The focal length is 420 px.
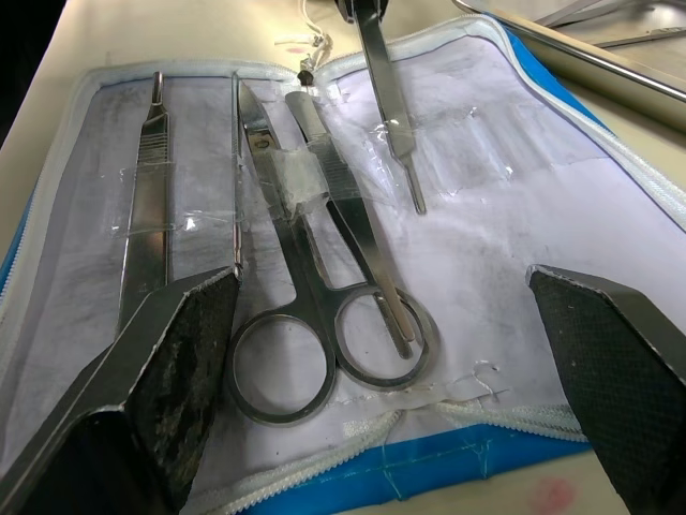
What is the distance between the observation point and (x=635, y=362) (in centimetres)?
6.4

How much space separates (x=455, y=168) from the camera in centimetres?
12.5

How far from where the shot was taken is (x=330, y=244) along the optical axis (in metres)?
0.111

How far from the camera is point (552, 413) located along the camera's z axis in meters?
0.086

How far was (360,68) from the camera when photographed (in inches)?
6.14

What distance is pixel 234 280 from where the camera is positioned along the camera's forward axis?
88mm

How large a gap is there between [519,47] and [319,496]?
0.545 ft

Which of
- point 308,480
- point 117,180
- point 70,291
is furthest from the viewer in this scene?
point 117,180

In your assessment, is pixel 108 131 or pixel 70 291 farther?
pixel 108 131

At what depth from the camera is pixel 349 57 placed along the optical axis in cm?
15.9

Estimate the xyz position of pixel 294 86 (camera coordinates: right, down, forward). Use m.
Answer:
(-0.018, -0.063, 0.156)

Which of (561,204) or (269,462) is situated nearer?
(269,462)

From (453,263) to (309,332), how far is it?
0.041 meters

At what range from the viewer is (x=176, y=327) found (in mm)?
66

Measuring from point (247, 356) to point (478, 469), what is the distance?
5.3 cm

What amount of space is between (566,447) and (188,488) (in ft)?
0.235

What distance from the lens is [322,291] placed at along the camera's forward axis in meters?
0.103

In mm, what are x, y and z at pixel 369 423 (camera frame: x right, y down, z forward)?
(5, 34, 85)

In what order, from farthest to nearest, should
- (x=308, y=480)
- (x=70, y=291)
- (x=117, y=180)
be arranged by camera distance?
(x=117, y=180), (x=70, y=291), (x=308, y=480)

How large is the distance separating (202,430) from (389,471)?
3.6 centimetres

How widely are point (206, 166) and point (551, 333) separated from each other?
10.3cm

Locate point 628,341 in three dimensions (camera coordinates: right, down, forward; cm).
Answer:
(4.5, 1.3, 6.5)

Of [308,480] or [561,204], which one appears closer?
[308,480]
